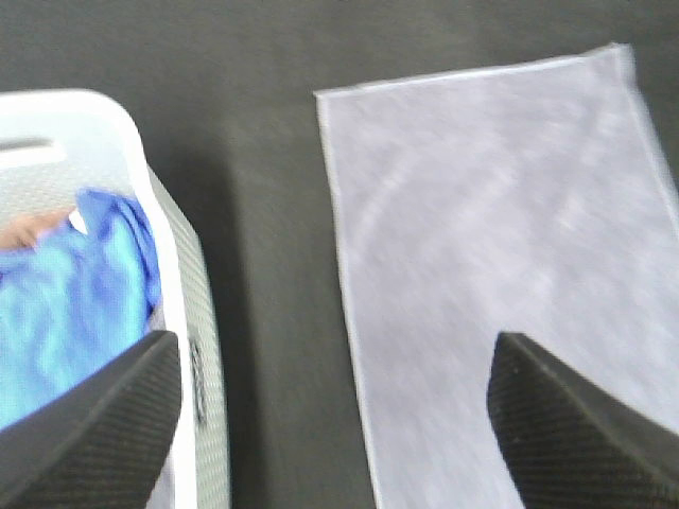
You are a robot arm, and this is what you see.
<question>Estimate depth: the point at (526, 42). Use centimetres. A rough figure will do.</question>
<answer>roughly 55 centimetres</answer>
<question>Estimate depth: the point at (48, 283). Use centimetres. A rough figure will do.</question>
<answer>roughly 40 centimetres</answer>
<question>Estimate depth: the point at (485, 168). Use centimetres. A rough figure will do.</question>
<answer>roughly 51 centimetres</answer>
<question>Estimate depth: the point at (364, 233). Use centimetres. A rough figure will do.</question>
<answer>roughly 49 centimetres</answer>
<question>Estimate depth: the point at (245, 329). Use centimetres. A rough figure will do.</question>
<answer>roughly 47 centimetres</answer>
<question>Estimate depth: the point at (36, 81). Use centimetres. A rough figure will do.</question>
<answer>roughly 55 centimetres</answer>
